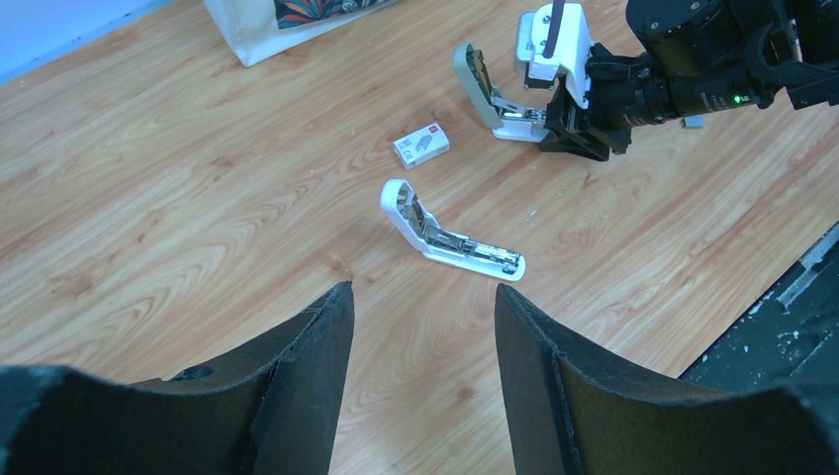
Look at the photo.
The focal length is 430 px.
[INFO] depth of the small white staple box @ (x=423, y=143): 46.2 cm
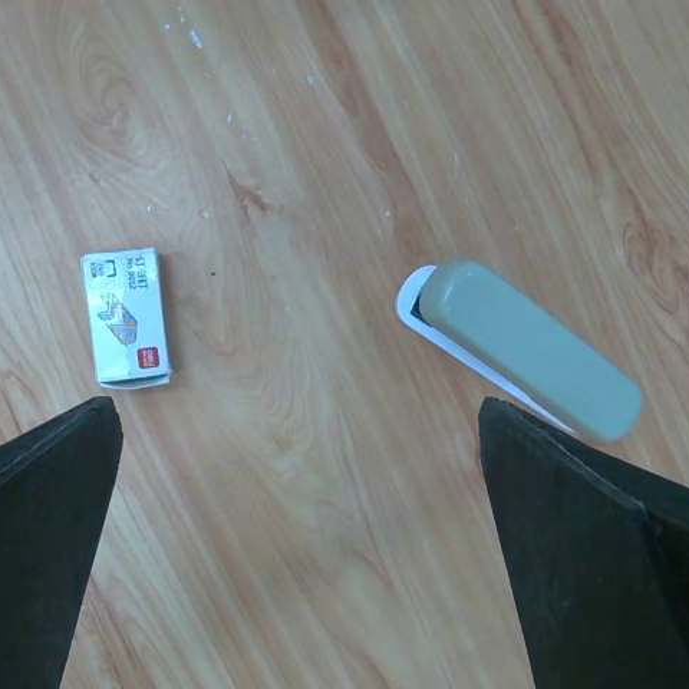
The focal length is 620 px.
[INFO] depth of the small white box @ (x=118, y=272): 25.6 cm
